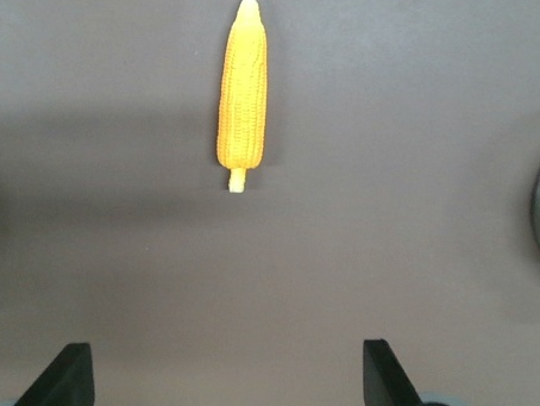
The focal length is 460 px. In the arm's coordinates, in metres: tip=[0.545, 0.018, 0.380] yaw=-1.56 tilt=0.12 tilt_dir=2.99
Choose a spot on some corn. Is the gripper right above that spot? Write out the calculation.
Corn: at (245, 70)
Spot straight below the gripper: (252, 159)
Error right in the image ~ -0.007 m
Error up in the image ~ 0.093 m
Image right, in the arm's axes = (cos(yaw), sin(yaw)) = (cos(-1.56), sin(-1.56)) = (0.011, -1.000)
Image up, in the arm's axes = (-sin(yaw), cos(yaw)) = (1.000, 0.011)
Move = error right * image right + error up * image up = -0.007 * (0.011, -1.000) + 0.093 * (1.000, 0.011) = (0.093, 0.008) m
New position = tip + move = (0.545, 0.018) + (0.093, 0.008) = (0.638, 0.026) m
Distance to move = sqrt(0.093**2 + 0.008**2) = 0.093 m
Lined up (within 0.02 m)? 0.093 >= 0.02, so no
